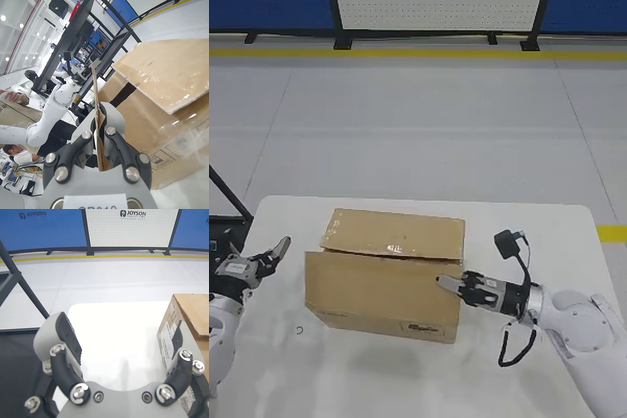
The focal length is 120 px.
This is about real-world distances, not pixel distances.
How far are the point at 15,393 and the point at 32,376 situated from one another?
3.35 inches

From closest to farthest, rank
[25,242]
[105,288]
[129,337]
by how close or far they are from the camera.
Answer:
1. [129,337]
2. [105,288]
3. [25,242]

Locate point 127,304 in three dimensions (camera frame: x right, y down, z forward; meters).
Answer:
(0.087, -0.034, 0.435)

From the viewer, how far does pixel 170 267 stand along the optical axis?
1786 mm

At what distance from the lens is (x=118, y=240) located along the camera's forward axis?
6.657 ft

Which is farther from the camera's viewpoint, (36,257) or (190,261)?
(36,257)

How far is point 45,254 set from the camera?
2.28 m

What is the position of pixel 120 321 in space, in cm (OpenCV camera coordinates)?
(5.6, 2.6, 39.1)

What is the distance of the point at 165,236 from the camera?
189.8cm

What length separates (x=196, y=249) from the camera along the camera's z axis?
1991 millimetres

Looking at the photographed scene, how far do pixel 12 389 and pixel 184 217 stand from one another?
277.3 cm

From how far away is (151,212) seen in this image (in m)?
1.66

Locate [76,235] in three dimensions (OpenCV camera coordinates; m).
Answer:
(-0.464, -1.311, 2.007)

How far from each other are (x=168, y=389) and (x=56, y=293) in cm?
164.2

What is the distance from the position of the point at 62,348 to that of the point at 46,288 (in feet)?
5.67

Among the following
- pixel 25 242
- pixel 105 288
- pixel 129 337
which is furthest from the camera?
pixel 25 242

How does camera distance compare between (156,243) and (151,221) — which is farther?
(156,243)

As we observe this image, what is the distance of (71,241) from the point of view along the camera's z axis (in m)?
2.08

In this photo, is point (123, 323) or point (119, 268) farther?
point (119, 268)

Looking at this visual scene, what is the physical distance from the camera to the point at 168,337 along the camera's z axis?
22.9cm

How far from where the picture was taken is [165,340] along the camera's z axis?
9.84 inches

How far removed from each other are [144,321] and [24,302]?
1.53 m

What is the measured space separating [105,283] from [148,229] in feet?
4.17
